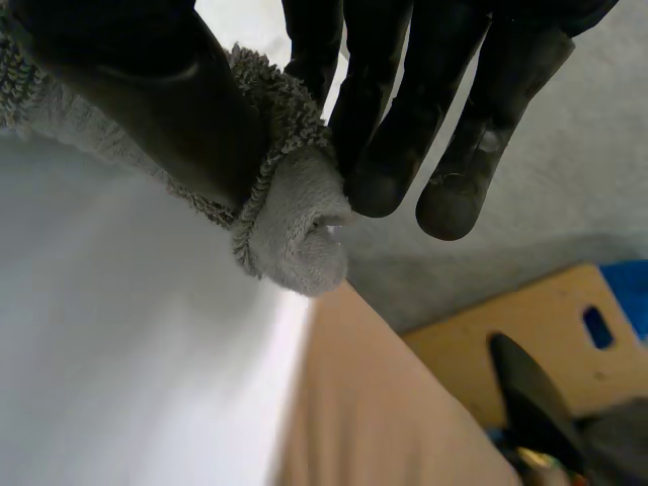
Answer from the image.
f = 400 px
Input: distance from camera to the surface at (166, 317)?
Output: approx. 195 millimetres
Input: Which one is more distant from the lens: the surface at (128, 303) or the surface at (472, 316)?
Output: the surface at (472, 316)
Input: Compared with the surface at (527, 316), is the surface at (551, 150) farther from the camera?
Output: no
Input: Can you tell how far the surface at (105, 356) is from the camera?
Output: approx. 168 millimetres
